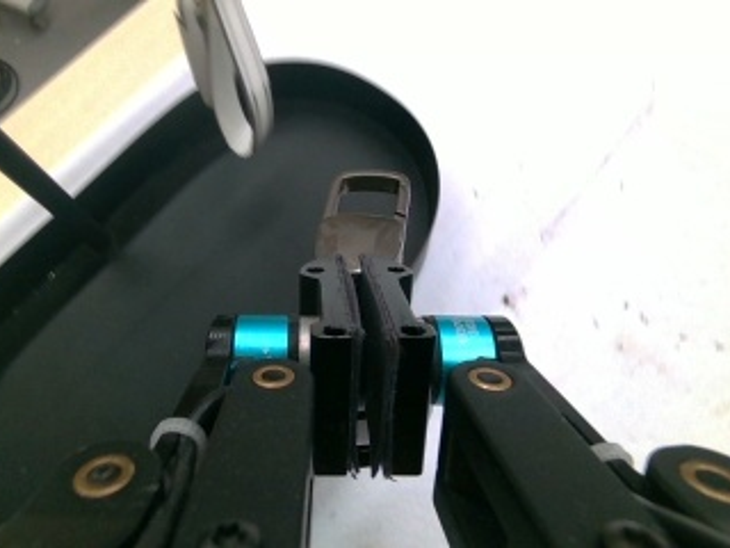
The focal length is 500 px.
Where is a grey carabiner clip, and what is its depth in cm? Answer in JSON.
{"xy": [224, 58], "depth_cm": 18.7}
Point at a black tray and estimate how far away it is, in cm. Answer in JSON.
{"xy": [49, 371], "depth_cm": 24.5}
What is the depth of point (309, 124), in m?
0.281
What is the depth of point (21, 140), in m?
0.332
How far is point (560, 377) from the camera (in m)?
0.217
